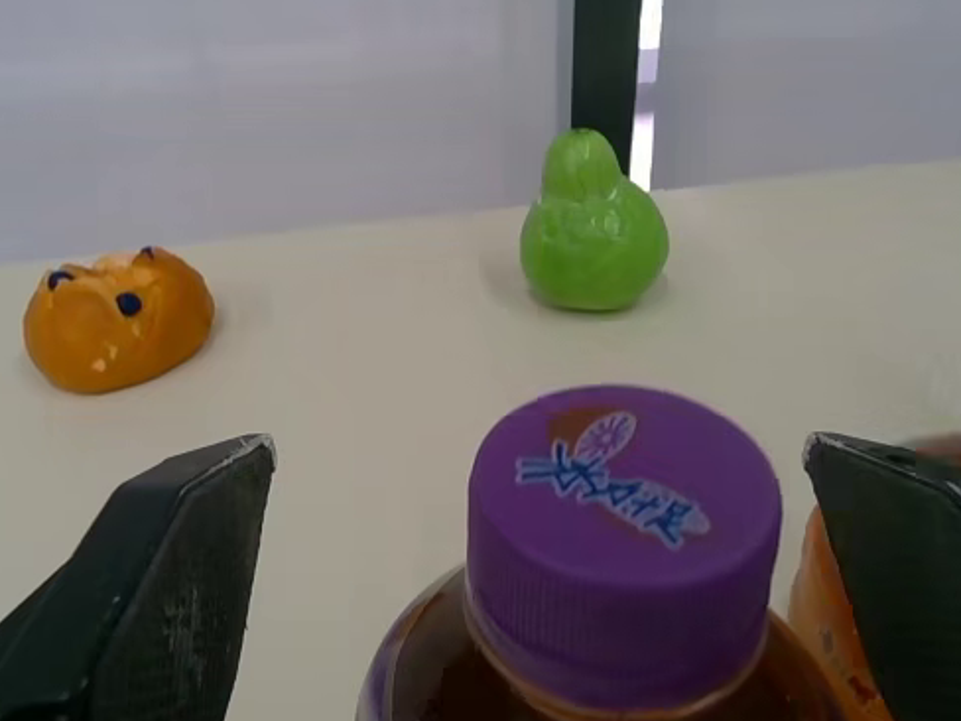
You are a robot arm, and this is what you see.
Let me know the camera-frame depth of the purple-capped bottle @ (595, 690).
It's 6.9 centimetres away.

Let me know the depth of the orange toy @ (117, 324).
It's 34.2 centimetres away.

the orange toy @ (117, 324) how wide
Approximately 8.2 centimetres.

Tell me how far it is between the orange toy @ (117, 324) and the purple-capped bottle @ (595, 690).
roughly 32.7 centimetres

